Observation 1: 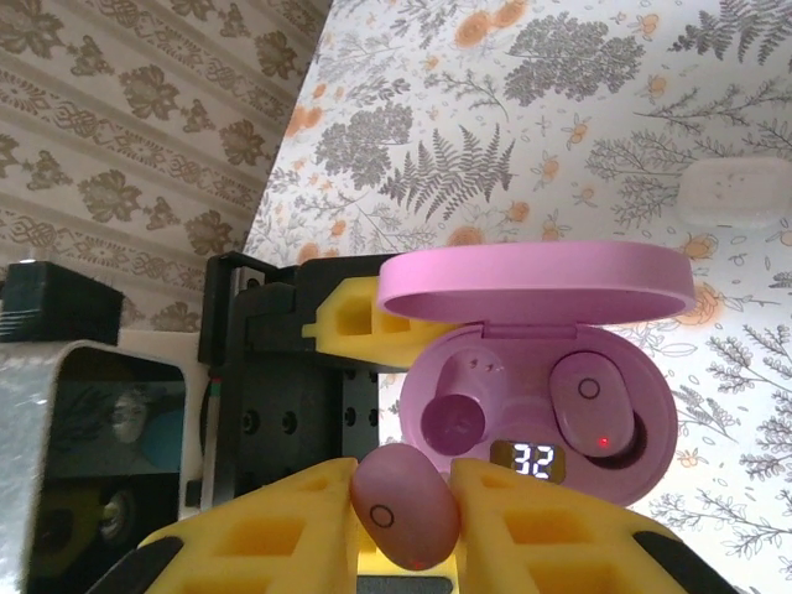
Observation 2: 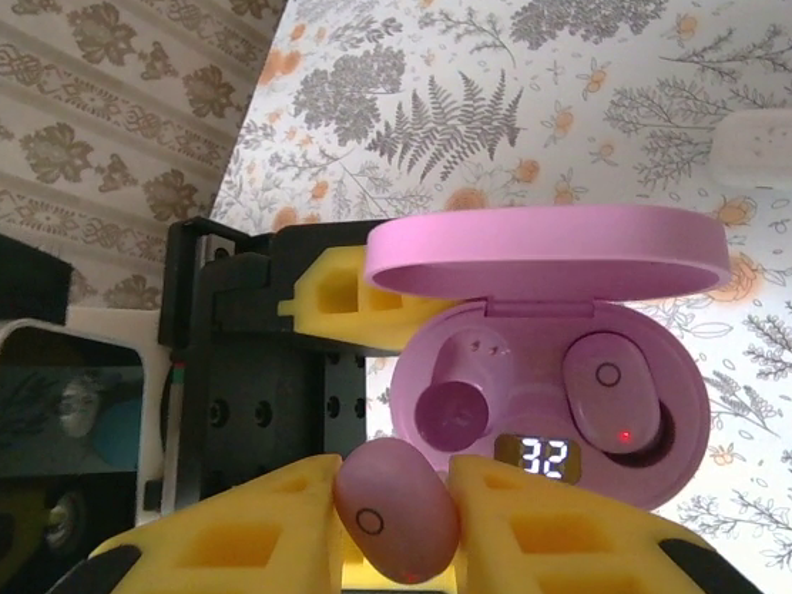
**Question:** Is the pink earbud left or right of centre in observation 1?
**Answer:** Right

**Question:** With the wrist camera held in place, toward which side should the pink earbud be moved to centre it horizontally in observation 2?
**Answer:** Left

